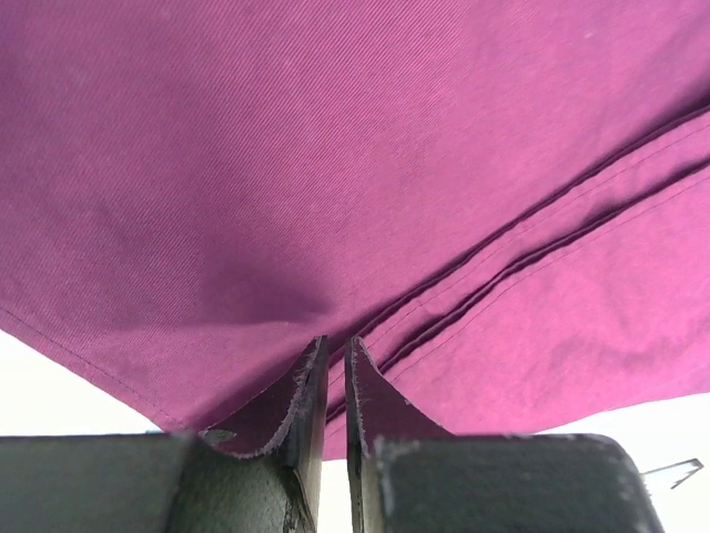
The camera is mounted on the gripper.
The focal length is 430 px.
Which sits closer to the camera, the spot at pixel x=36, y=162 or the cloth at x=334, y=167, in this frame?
The spot at pixel x=36, y=162
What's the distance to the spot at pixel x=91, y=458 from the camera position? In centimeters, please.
3.2 centimetres
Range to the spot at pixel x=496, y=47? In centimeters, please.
11.9 centimetres
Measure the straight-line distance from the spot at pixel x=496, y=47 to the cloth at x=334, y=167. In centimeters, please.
5.6 centimetres
